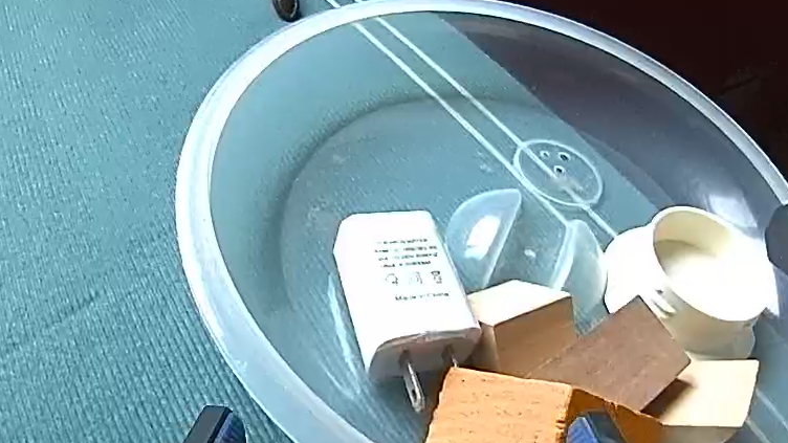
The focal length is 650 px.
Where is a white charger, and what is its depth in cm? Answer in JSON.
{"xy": [414, 323], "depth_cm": 16.6}
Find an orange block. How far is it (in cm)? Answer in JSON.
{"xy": [496, 430], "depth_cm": 13.9}
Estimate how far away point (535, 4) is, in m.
0.49
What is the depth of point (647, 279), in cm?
20.1
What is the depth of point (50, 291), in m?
0.17
